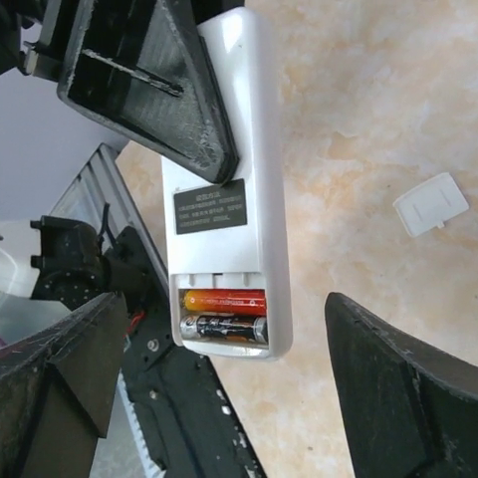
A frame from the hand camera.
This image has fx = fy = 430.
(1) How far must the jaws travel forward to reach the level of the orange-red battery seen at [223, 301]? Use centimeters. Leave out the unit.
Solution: 0.9
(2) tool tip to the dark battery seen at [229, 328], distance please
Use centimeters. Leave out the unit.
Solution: 2.0
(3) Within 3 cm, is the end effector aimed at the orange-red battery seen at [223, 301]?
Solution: Yes
